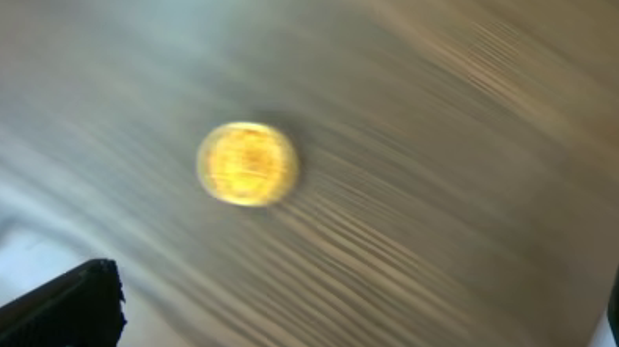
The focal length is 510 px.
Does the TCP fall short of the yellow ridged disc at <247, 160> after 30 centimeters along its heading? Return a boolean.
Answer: False
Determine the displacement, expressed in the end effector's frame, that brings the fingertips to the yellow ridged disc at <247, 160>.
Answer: 0.074 meters to the left, 0.096 meters down, 0.194 meters forward.
